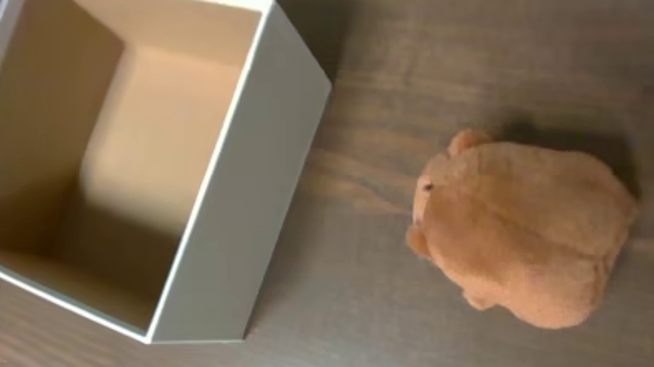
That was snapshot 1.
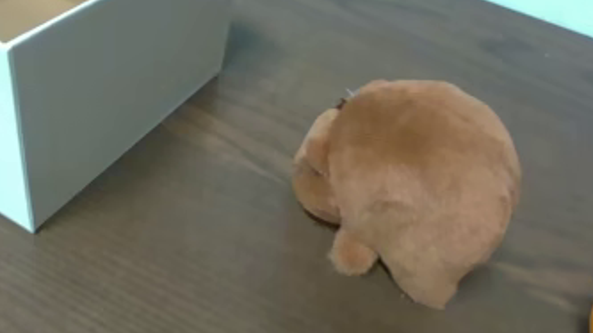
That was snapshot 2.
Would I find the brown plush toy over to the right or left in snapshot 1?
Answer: Right.
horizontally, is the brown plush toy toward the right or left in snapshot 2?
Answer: Right.
